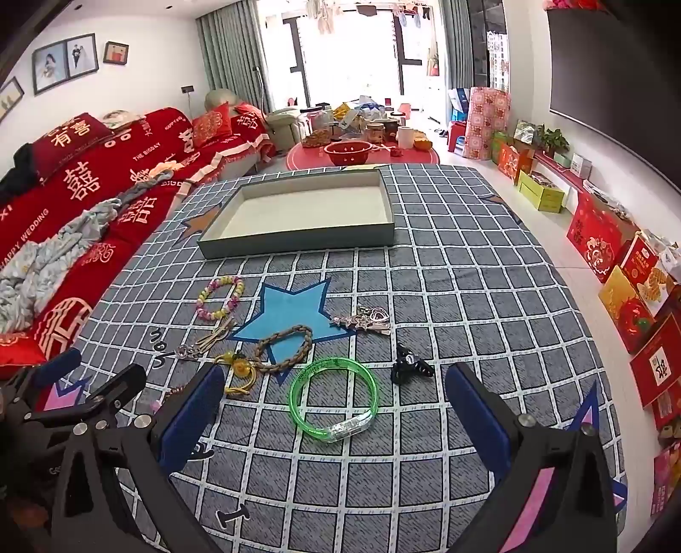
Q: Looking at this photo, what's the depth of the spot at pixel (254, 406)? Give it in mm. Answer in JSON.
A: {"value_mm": 210}
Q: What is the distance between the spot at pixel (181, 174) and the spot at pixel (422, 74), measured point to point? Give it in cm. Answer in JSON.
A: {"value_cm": 440}
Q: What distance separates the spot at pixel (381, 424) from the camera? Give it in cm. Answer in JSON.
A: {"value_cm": 19}
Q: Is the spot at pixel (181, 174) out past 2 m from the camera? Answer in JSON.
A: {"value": false}
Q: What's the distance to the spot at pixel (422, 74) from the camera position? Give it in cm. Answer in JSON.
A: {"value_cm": 318}
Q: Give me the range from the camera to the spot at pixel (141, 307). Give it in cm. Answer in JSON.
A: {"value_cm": 32}
